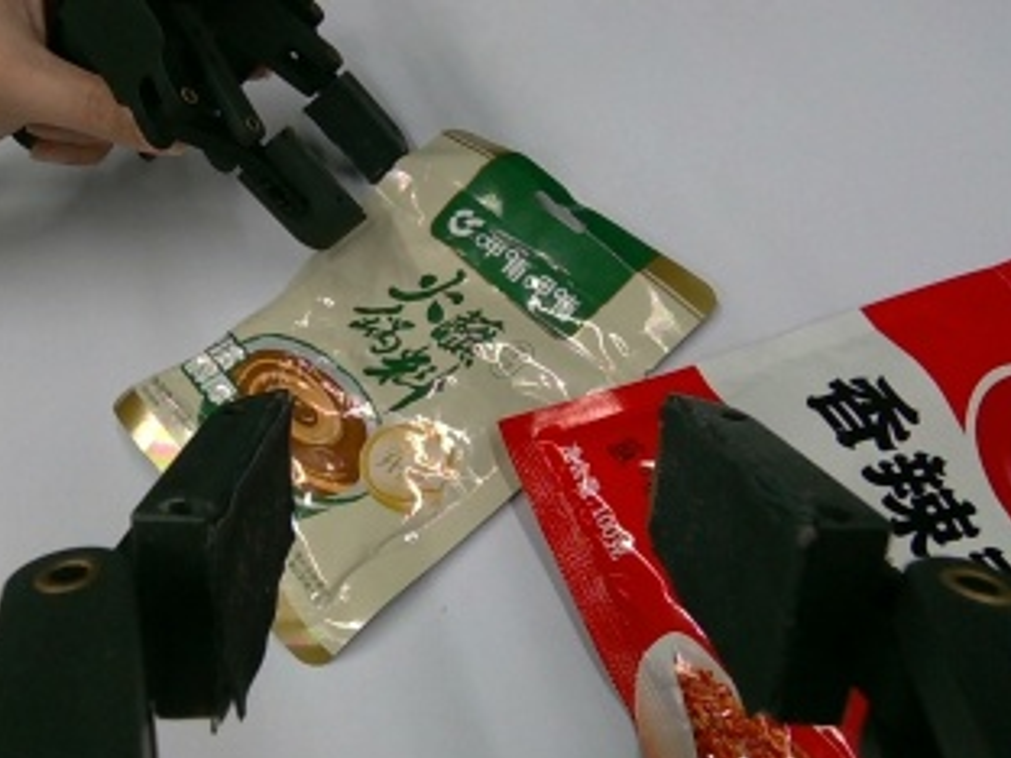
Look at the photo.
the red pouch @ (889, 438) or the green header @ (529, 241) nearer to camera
The red pouch is closest.
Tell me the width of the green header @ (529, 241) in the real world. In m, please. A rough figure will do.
Probably around 0.04 m.
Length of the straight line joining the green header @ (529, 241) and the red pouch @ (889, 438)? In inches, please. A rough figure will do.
I'd say 5 in.
